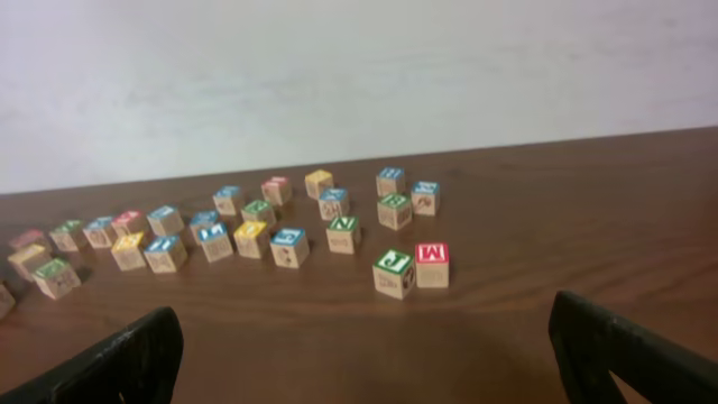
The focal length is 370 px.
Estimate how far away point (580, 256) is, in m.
0.352
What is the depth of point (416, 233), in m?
0.420
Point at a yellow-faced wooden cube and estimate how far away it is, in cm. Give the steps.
Pixel: (252, 231)
Opposite edges: (251, 221), (251, 257)
Apparent size = 257 − 221 = 36 px
Actual size ≈ 4.1 cm
Depth = focal length × actual size / apparent size = 370 × 4.1 / 36 = 42.1 cm
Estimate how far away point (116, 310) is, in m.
0.373
